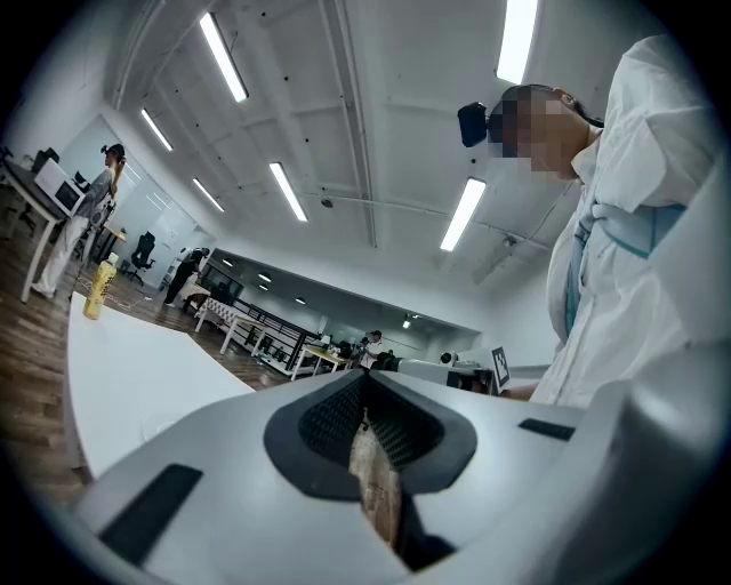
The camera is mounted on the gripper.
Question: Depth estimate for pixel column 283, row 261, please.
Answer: 4.10 metres.

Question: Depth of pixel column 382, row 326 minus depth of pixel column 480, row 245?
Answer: 2.28 metres.

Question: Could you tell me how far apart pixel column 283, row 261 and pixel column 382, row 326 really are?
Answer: 3.32 metres.

